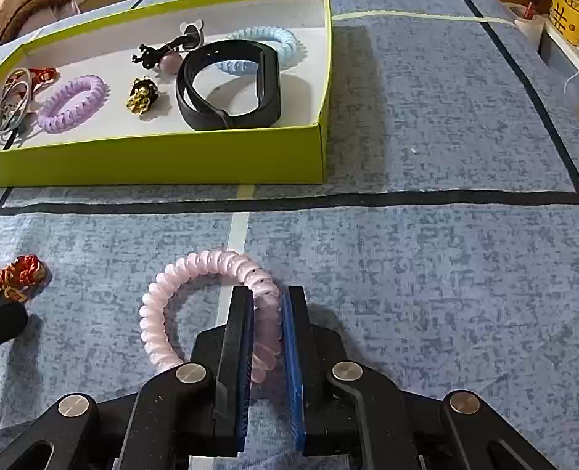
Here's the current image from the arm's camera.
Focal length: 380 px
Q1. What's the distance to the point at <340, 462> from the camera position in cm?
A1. 9.9cm or so.

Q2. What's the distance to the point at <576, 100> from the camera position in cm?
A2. 57.9cm or so.

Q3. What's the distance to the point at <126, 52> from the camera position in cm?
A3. 25.0cm or so.

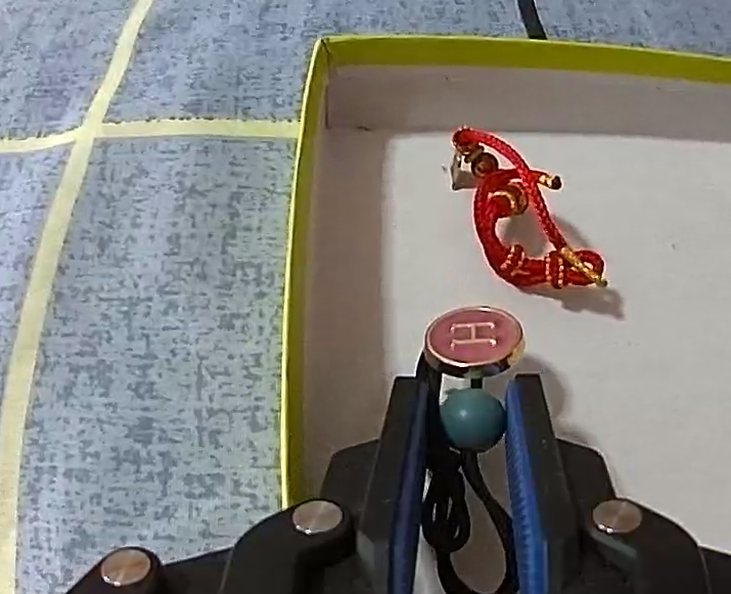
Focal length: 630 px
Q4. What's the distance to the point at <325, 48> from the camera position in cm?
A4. 16.2cm or so.

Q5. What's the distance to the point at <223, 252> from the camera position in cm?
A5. 16.3cm or so.

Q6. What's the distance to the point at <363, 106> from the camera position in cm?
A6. 17.8cm or so.

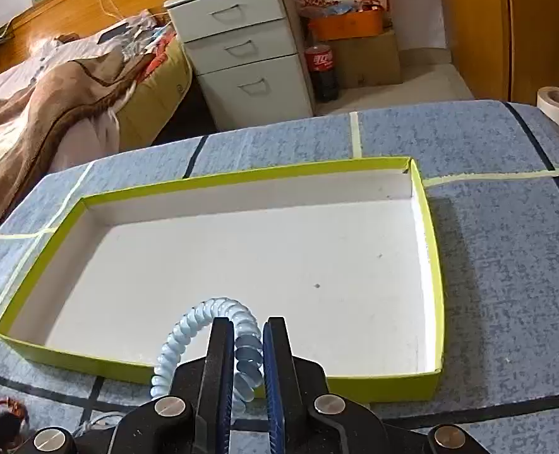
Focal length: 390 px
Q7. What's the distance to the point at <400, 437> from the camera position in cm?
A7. 6.9cm or so.

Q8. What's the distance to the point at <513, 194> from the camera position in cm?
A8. 23.4cm or so.

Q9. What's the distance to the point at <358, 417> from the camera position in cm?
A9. 7.0cm or so.

